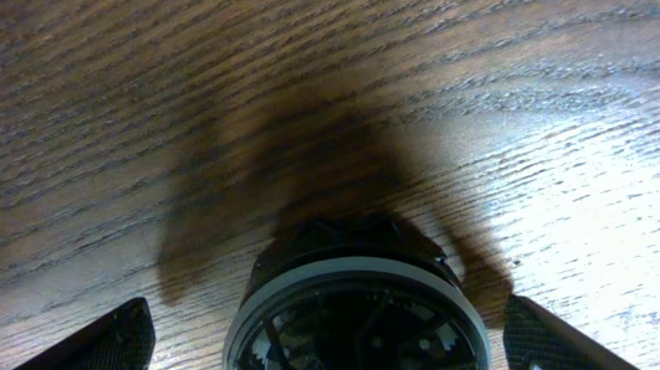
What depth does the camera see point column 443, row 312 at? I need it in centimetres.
7.3 cm or so.
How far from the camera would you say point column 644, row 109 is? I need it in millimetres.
The camera is 83 mm from point column 644, row 109.
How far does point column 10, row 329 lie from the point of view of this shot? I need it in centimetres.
Close to 10.6 cm.
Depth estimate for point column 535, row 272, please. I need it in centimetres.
Roughly 9.8 cm.
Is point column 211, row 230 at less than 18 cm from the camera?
Yes
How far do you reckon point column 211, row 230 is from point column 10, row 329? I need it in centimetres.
approx 6.6 cm
